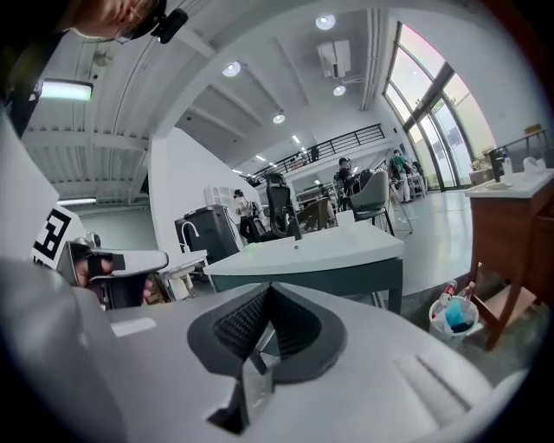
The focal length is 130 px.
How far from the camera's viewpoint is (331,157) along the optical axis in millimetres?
5136

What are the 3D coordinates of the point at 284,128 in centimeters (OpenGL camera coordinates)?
(47.3, 447.5, -571.3)

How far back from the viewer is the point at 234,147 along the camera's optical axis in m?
6.86

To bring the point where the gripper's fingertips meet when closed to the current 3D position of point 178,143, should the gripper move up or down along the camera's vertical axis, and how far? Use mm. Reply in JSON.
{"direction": "up", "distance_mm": 1943}

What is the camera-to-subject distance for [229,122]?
5.36 meters

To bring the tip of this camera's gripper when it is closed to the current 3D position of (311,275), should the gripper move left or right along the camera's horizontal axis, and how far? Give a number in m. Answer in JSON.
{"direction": "right", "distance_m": 0.100}

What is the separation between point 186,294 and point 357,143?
286.12 inches

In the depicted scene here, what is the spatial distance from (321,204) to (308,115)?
636.9 cm

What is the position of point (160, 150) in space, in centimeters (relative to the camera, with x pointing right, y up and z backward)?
(-172.4, 102.6, -146.4)

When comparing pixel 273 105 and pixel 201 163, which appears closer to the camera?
pixel 201 163

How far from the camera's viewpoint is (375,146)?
4248mm

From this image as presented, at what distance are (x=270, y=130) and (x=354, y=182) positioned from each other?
6.41m

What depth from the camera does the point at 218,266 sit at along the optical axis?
505 mm

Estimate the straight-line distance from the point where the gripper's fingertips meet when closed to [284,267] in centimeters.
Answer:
24.9

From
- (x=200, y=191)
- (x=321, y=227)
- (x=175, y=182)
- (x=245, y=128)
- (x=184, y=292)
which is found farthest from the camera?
(x=245, y=128)

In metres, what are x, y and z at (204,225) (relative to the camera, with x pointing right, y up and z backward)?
(-0.951, -0.090, -1.652)

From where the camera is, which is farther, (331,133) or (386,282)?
(331,133)

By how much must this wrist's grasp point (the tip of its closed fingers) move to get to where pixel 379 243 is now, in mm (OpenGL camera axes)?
(255, -6, -152)

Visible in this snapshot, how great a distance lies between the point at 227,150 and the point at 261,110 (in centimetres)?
294.6

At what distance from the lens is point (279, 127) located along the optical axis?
5.76 m

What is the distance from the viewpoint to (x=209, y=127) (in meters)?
5.13

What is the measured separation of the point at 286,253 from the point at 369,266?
0.27 meters

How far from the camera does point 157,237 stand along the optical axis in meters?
1.38

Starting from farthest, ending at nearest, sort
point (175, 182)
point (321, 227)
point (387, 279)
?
point (175, 182) > point (321, 227) > point (387, 279)

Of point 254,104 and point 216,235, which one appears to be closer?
point 216,235

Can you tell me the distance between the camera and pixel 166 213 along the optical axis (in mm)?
1469

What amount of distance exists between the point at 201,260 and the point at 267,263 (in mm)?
1029
